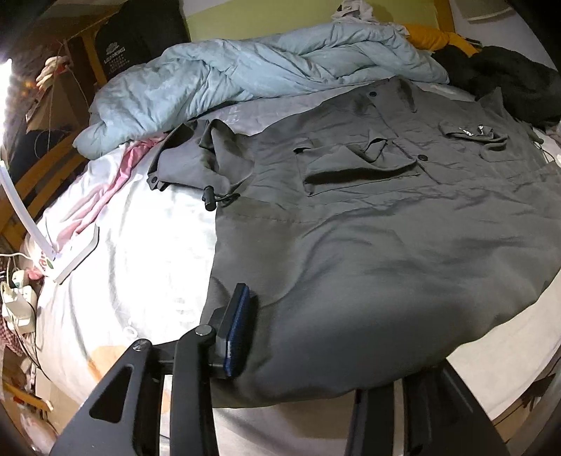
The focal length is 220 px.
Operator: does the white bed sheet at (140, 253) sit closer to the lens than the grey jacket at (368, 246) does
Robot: no
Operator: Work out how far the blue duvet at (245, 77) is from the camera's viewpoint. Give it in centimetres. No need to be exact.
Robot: 57
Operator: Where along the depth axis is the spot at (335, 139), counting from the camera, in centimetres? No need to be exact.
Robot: 29
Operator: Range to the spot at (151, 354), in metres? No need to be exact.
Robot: 0.06
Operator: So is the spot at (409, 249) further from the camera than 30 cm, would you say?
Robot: no
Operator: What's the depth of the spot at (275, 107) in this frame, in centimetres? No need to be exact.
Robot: 55
